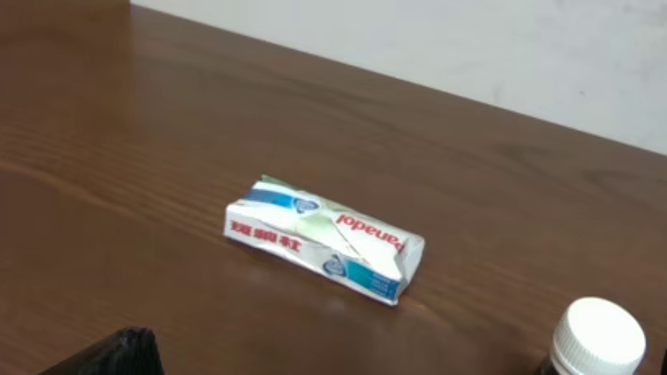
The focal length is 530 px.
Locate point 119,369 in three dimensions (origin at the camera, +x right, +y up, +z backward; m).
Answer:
(-0.033, -0.029, -0.090)

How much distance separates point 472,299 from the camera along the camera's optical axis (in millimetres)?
341

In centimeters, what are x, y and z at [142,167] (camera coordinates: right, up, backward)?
(-14.4, 1.6, -42.7)

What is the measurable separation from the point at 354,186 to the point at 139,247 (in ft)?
0.541

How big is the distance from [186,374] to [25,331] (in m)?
0.088

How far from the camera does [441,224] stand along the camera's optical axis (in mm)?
404

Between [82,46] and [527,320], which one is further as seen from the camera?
[82,46]

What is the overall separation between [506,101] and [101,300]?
0.446 m

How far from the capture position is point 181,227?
0.374 metres

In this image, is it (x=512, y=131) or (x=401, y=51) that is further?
(x=401, y=51)

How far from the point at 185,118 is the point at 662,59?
469 millimetres

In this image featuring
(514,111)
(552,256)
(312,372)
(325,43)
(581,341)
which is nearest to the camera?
(581,341)

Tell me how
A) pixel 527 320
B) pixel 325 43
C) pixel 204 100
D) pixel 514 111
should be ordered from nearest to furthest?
pixel 527 320 < pixel 204 100 < pixel 514 111 < pixel 325 43

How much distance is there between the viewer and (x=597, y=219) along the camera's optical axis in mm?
429

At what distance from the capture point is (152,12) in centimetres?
70.8

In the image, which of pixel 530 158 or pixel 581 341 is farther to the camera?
pixel 530 158

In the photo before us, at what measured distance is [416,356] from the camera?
0.302m

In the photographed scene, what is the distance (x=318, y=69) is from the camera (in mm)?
620

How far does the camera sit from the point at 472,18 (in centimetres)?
54.8

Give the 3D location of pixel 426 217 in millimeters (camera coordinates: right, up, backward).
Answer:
(73, -23, -408)

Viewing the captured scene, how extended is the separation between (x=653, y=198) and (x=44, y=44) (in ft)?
2.083

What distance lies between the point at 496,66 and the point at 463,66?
1.43 inches

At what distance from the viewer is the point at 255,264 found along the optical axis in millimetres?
351
